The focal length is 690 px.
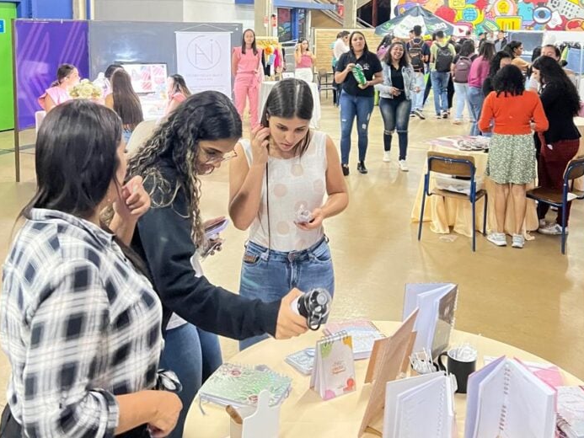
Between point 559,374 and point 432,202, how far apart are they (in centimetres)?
399

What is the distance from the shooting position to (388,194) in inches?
277

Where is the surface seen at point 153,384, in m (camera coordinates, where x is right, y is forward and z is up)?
(-0.28, 1.41, -0.34)

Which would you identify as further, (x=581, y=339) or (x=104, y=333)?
(x=581, y=339)

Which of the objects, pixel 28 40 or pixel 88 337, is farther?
pixel 28 40

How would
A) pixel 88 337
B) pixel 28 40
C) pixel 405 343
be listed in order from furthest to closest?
pixel 28 40, pixel 405 343, pixel 88 337

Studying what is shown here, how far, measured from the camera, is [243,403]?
1.83 m

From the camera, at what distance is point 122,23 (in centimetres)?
742

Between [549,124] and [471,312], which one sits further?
[549,124]

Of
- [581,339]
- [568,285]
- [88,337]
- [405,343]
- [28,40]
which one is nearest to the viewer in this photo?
[88,337]

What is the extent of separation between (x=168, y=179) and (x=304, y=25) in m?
23.8

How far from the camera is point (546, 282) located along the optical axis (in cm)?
473

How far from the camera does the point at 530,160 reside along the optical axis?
527 centimetres

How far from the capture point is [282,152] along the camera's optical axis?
8.23ft

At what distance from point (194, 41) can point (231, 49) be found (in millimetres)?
465

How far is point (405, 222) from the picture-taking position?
612 centimetres

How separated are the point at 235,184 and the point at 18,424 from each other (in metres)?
1.38

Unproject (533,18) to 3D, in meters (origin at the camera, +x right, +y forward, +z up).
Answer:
(6.96, 19.90, 5.80)

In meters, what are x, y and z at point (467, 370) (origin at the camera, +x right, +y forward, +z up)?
(0.49, 1.93, -0.42)

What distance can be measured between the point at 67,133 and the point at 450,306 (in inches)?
49.5

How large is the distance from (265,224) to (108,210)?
31.0 inches

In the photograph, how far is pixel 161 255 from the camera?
5.67ft

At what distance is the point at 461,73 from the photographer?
1063 cm
